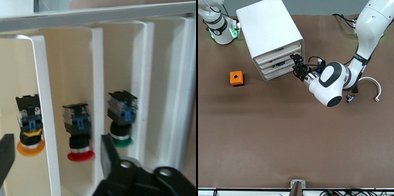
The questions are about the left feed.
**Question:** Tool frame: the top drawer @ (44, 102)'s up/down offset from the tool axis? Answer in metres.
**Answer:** Up by 0.029 m

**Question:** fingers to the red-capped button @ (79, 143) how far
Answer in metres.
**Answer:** About 0.121 m

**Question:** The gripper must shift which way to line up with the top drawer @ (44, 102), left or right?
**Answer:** Left

